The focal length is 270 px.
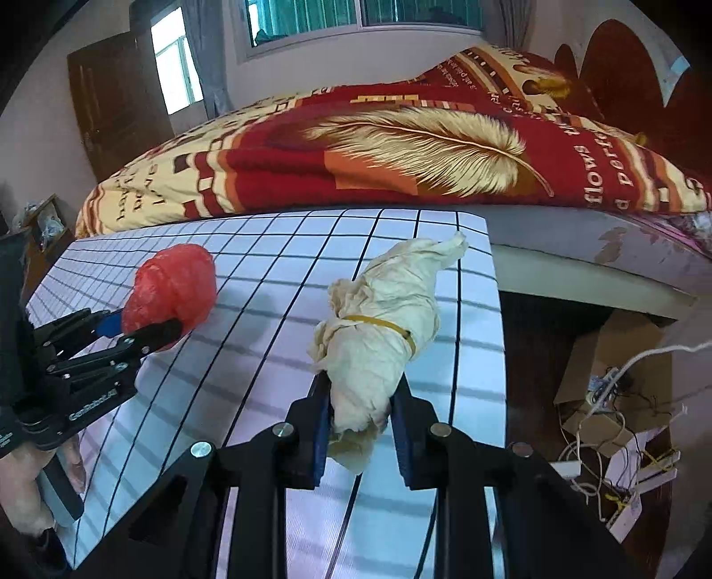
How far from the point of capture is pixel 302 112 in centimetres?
42.2

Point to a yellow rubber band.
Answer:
[380, 322]

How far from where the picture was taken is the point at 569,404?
1.530 ft

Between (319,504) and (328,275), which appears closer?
(319,504)

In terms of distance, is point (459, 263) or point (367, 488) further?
point (459, 263)

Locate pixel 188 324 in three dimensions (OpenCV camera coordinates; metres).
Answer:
(-0.119, 0.012, 0.164)

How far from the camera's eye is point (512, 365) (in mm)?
612

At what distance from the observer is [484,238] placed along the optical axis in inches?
10.45

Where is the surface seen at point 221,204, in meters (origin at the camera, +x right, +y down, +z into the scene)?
(-0.220, -0.165, 0.377)

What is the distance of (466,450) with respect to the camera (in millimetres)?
63

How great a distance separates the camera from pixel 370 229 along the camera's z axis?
0.29 meters

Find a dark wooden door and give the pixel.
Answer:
(115, 102)

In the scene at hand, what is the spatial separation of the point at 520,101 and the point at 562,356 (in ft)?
2.39

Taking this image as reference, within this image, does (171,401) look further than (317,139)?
No

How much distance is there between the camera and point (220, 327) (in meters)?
0.22

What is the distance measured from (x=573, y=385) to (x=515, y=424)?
0.577 feet

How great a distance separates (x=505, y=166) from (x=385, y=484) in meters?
0.34

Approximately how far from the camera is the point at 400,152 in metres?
0.29

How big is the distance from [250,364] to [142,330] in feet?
0.28
